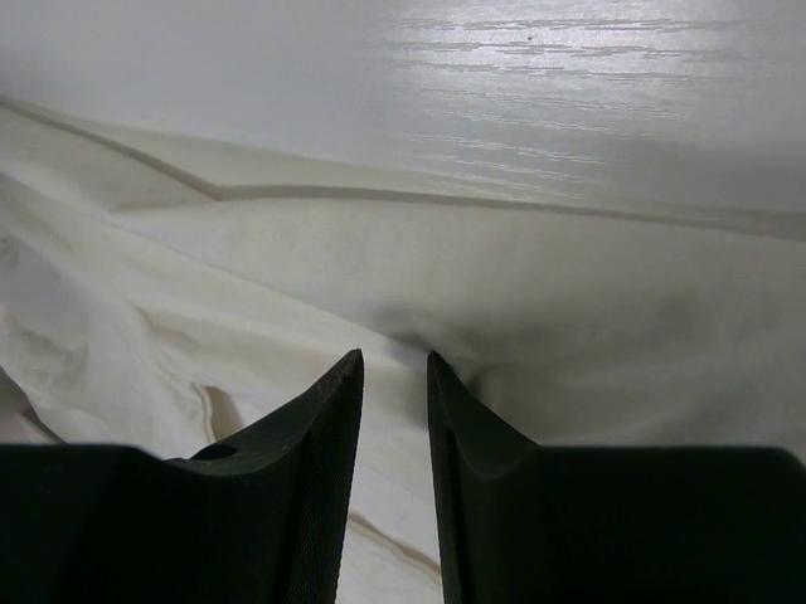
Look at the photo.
<question>hmm, the cloth at pixel <185, 277>... left of my hand or right? Answer in JSON.</question>
<answer>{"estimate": "left"}</answer>
<question>gripper pushed 100 millimetres where it points... still short of the cloth at pixel <185, 277>? Answer in JSON.</question>
<answer>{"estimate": false}</answer>
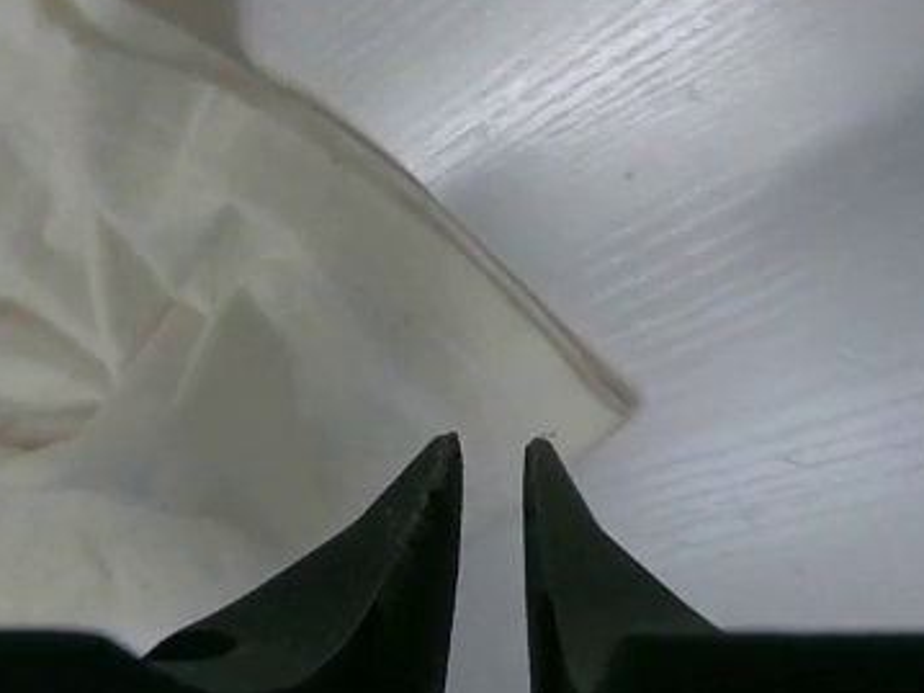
<question>hmm, the cloth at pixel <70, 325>... left of my hand or right? Answer in JSON.</question>
<answer>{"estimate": "left"}</answer>
<question>gripper pushed 50 millimetres where it points... still short of the cloth? Answer in JSON.</question>
<answer>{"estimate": true}</answer>
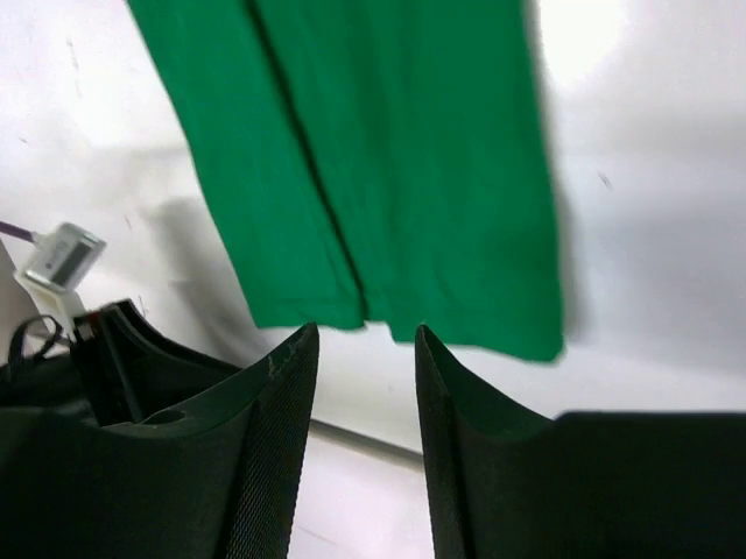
<question>gripper pushed 60 millimetres where it points... still short of the cloth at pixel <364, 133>? Answer in JSON.</question>
<answer>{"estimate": true}</answer>
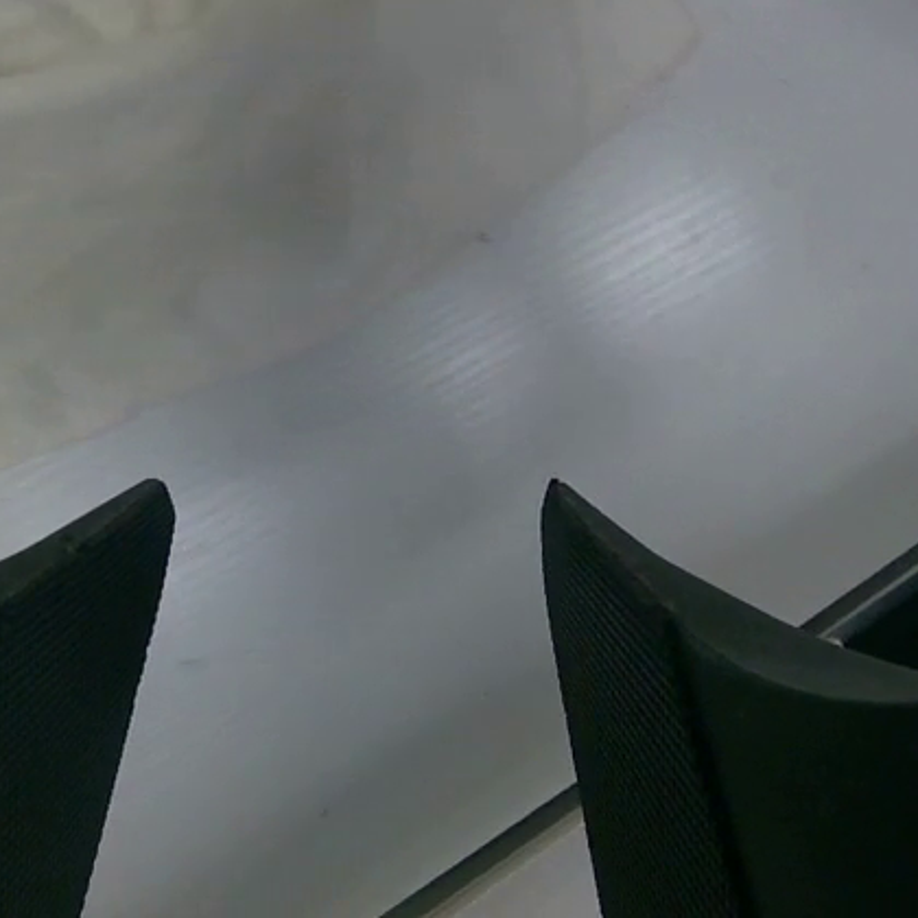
<question>gripper pushed 36 millimetres where it points... still short of the cloth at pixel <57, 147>? Answer in JSON.</question>
<answer>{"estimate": true}</answer>
